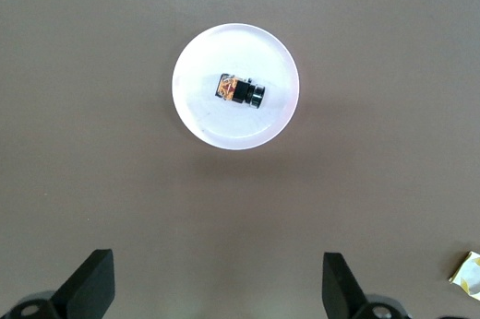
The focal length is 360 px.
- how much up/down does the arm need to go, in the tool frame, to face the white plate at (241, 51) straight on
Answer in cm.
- 13.5 cm up
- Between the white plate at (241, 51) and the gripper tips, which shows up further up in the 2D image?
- the white plate at (241, 51)
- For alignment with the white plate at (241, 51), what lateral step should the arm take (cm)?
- 0.9 cm right
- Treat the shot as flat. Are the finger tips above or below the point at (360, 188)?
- below
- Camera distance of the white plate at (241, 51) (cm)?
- approx. 52.0 cm
